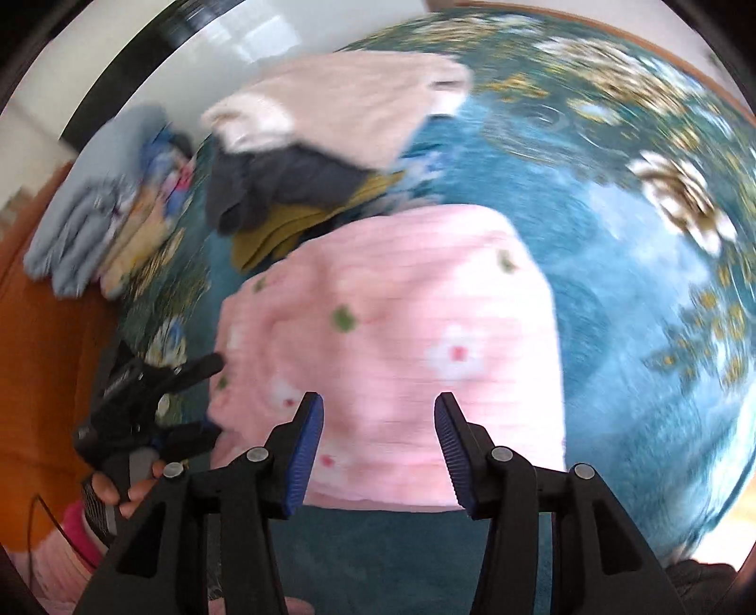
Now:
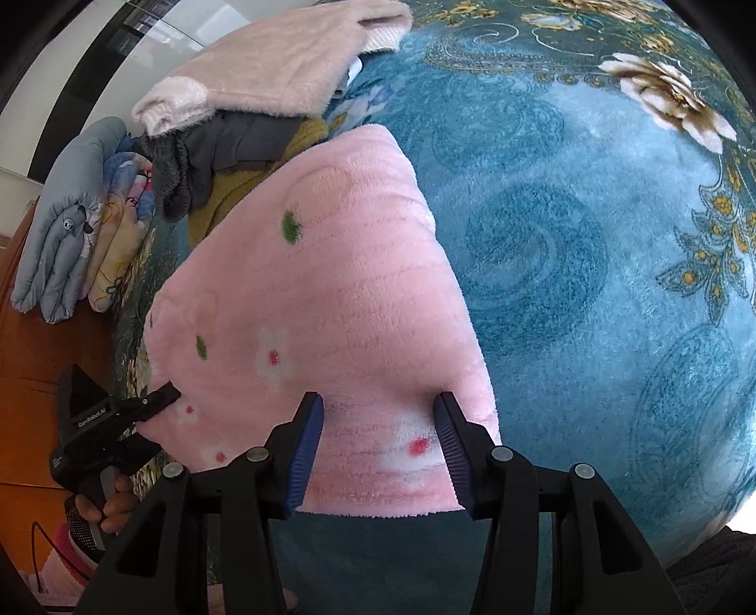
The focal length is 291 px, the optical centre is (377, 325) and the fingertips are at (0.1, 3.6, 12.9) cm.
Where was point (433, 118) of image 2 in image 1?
[485, 198]
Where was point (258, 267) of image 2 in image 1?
[334, 306]
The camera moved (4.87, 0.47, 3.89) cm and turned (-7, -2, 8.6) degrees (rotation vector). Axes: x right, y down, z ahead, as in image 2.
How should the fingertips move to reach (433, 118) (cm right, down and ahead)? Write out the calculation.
Same point in image 1: (485, 198)
Lens distortion: large, but it mostly cancels out here
With the camera's turn undone = (485, 198) rotated by (7, 2, -8.6) degrees = (480, 134)
Parallax in x = 480 - 433 = 47 px
Pixels from centre = 480 - 377 = 103 px
Depth = (focal length × move right - pixels from centre × move ahead) / parallax = (291 × 4.87 - 103 × 3.89) / 47 = (1417.17 - 400.67) / 47 = 1016.5 / 47 = 21.6 cm
Right of the camera ≈ 5.2 cm
Down from the camera ≈ -19.2 cm
From the fingertips = (right, down, depth) - fingertips = (5.2, -19.2, 21.6) - (0.1, 3.6, 12.9) = (5.1, -22.8, 8.7) cm
Would the fingertips close on that exact spot? no
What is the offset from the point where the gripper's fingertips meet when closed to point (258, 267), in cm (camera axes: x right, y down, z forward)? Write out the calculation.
Same point in image 1: (334, 306)
Lens distortion: too large to triangulate
Depth ≈ 15.3 cm
Right of the camera ≈ -6.8 cm
Down from the camera ≈ -3.3 cm
From the fingertips = (right, down, depth) - fingertips = (-6.8, -3.3, 15.3) - (0.1, 3.6, 12.9) = (-6.9, -6.9, 2.4) cm
Would the fingertips close on that exact spot? no
